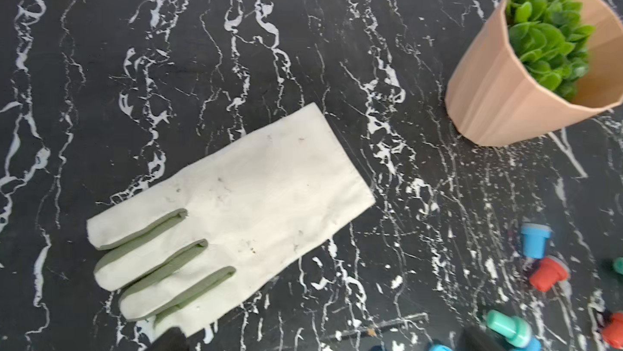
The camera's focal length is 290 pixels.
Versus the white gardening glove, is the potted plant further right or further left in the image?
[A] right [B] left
A
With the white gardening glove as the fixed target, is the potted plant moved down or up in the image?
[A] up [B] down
B
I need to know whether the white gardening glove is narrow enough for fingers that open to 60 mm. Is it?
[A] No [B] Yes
A
